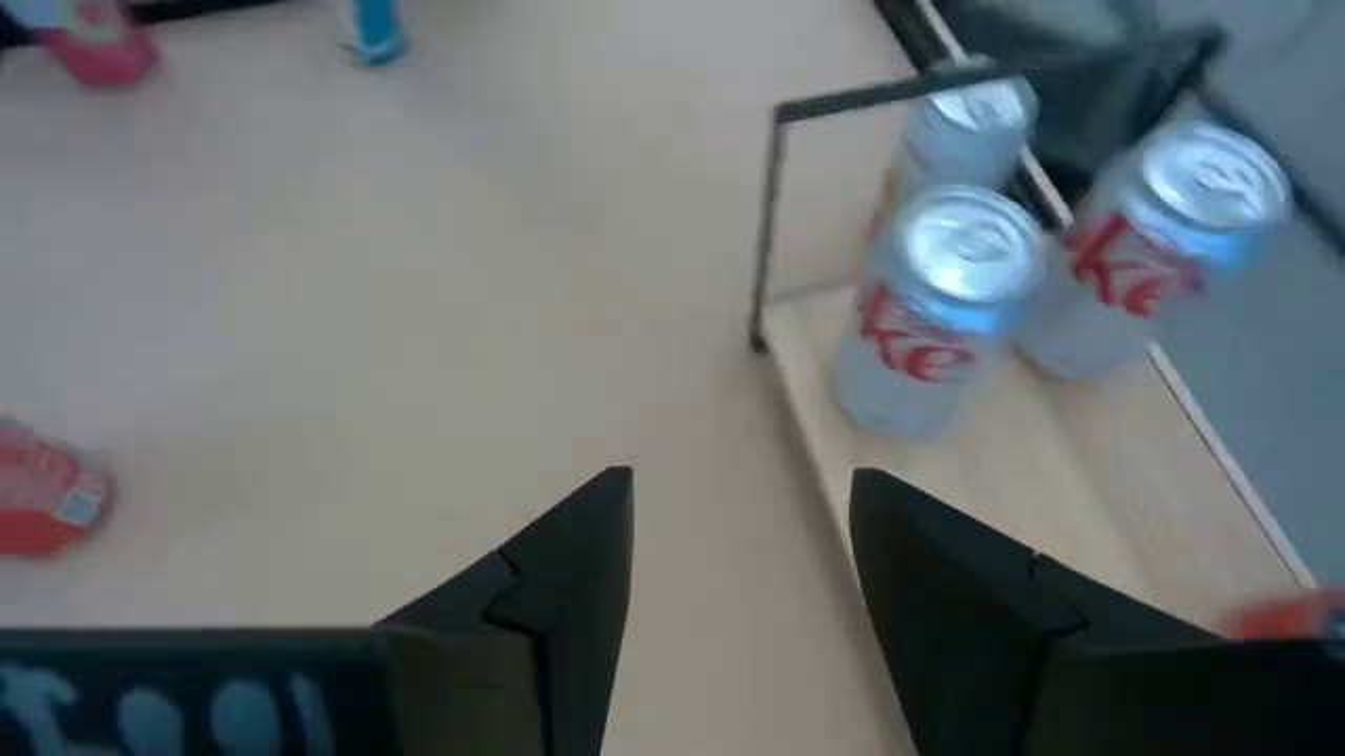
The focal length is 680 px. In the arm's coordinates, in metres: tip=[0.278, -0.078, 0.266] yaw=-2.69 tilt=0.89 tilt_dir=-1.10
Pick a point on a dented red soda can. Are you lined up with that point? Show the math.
Dented red soda can: pixel (53, 490)
Spot straight below the gripper: (716, 686)
Gap right in the picture ≈ -0.345 m
Gap up in the picture ≈ 0.089 m
Picture right, in the arm's axes = (cos(yaw), sin(yaw)) = (cos(-2.69), sin(-2.69)) = (-0.900, -0.436)
Picture up, in the arm's axes = (-sin(yaw), cos(yaw)) = (0.436, -0.900)
Move = gap right × picture right + gap up × picture up = -0.345 × (-0.900, -0.436) + 0.089 × (0.436, -0.900) = (0.349, 0.070) m
Goal = tip + move = (0.278, -0.078) + (0.349, 0.070) = (0.627, -0.008) m
Length of the move = √(0.349² + 0.070²) = 0.356 m
Lined up (within 0.02 m)? 0.356 ≥ 0.02, so no
